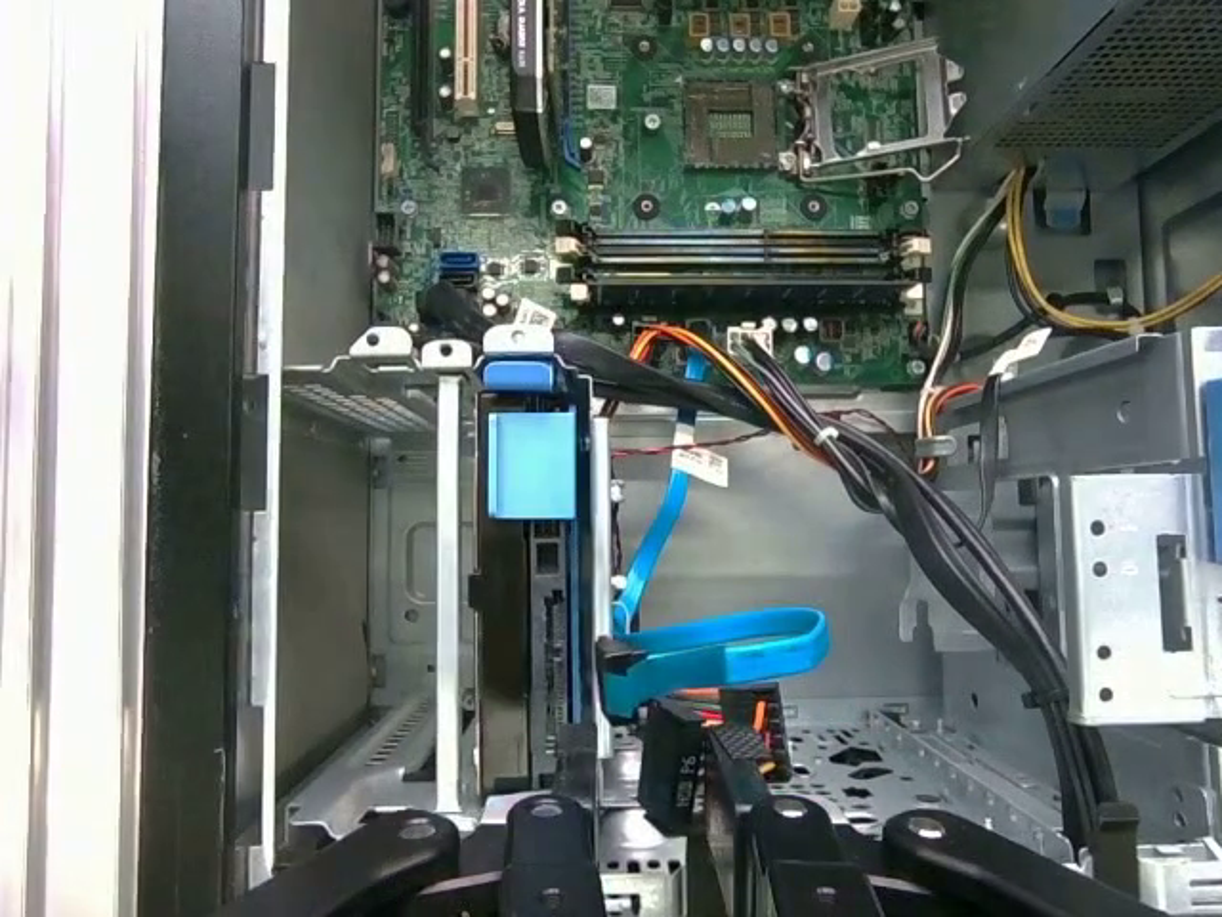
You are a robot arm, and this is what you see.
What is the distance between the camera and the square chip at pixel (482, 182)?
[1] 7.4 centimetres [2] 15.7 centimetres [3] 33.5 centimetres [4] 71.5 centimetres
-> 3
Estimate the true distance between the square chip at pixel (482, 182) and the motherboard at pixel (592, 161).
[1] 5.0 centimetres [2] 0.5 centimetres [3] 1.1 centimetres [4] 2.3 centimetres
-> 1
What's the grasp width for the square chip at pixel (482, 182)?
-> 2.2 centimetres
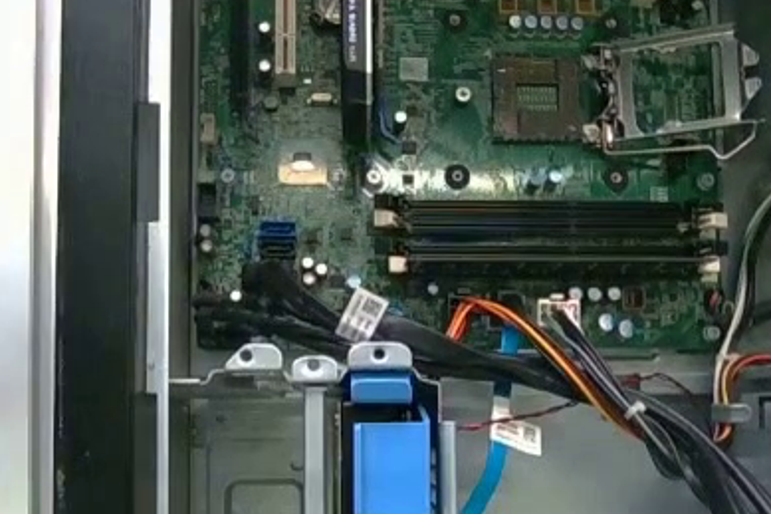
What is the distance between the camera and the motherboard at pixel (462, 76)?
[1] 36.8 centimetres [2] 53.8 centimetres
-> 1
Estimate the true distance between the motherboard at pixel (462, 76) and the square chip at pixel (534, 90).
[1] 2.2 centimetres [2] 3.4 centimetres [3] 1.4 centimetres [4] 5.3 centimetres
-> 2
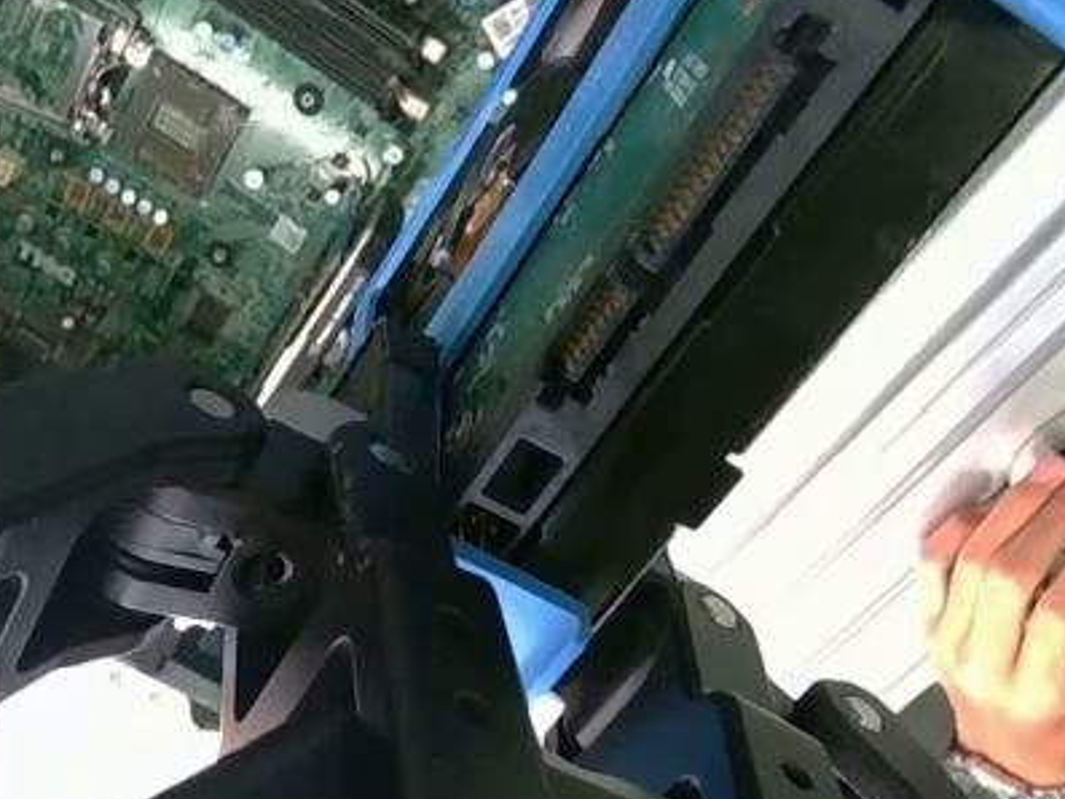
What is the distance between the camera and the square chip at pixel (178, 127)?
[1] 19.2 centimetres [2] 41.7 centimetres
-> 2
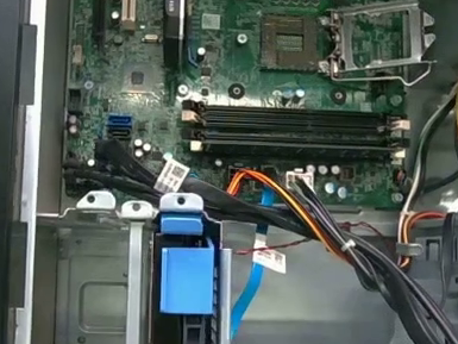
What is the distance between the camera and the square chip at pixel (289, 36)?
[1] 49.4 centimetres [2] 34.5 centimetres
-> 2
